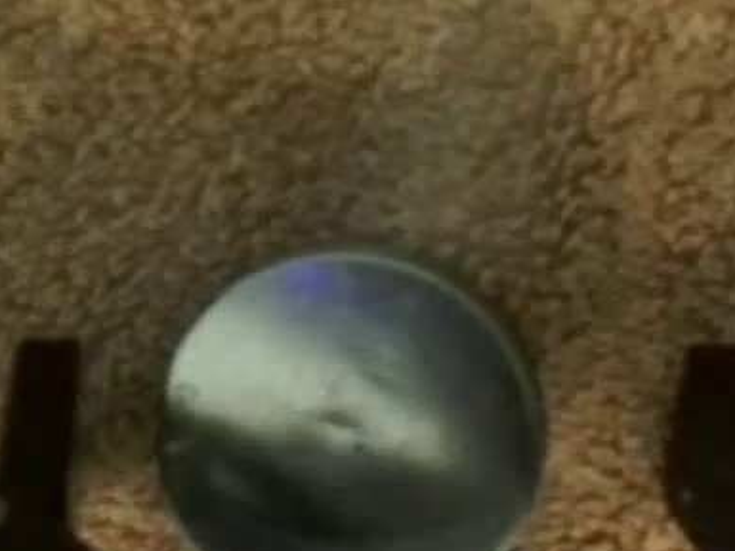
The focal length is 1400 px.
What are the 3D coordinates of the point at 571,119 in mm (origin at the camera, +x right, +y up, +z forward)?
(24, 19, 174)

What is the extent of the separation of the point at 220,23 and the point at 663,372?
67 mm

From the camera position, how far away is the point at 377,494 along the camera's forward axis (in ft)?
0.530

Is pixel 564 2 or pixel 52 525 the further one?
pixel 564 2

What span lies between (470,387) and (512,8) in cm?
4.6

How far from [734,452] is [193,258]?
0.062 m

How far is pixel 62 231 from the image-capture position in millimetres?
163

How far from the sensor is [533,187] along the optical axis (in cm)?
17.3

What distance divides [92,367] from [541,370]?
0.176 ft

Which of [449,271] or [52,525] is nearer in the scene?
[52,525]

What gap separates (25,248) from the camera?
0.163 metres

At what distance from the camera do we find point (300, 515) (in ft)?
0.526

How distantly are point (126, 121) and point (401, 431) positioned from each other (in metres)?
0.048

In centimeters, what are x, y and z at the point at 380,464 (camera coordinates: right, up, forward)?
(0.1, -2.1, 16.1)

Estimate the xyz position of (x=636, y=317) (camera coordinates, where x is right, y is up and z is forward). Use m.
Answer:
(0.031, -0.005, 0.176)

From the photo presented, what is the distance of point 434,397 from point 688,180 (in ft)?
0.137

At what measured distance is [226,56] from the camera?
16.6 centimetres

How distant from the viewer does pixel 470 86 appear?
17.1 centimetres

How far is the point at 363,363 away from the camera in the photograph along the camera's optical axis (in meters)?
0.161

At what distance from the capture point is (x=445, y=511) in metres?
0.163
